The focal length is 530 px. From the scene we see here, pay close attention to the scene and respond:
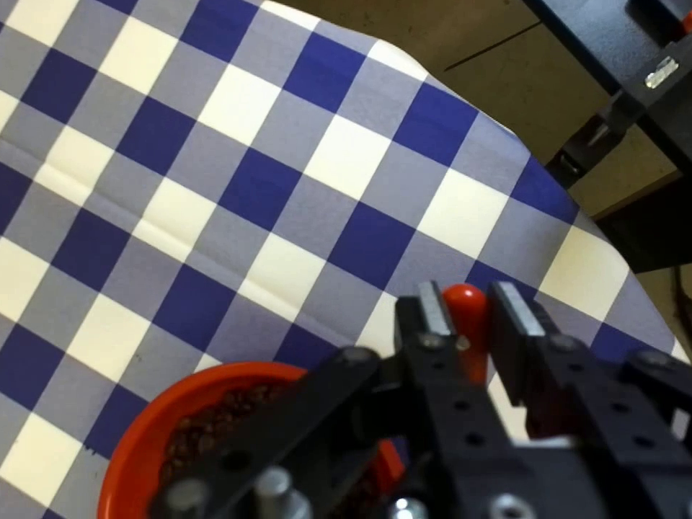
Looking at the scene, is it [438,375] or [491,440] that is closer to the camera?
[491,440]

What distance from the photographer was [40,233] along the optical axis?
0.365 metres

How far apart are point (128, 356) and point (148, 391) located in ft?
0.086

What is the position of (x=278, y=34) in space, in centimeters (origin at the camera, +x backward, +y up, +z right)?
(-36.0, 15.3, -4.5)

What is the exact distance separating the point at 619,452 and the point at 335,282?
25.2 cm

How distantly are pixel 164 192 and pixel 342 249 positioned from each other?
12.6 cm

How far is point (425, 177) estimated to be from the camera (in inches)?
13.14

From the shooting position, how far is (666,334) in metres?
0.303

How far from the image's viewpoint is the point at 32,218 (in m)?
0.367

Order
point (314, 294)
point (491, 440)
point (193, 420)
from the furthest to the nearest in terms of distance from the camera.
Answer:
point (314, 294) > point (193, 420) > point (491, 440)

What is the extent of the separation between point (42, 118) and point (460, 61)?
3.116ft

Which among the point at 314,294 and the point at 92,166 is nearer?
the point at 314,294

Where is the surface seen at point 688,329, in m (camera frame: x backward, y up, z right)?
(-1.017, -0.138, 0.674)

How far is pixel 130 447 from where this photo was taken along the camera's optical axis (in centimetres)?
27.9

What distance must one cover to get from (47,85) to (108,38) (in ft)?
0.177

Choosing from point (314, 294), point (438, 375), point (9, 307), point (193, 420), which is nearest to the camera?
point (438, 375)

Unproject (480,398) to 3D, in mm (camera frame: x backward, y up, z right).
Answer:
(-98, -26, 25)

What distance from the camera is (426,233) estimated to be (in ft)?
1.080

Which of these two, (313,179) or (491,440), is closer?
(491,440)

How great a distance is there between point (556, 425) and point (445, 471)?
0.043 metres

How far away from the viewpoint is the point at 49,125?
1.228 ft

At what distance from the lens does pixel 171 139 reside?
360 millimetres

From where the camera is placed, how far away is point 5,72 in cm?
38.4
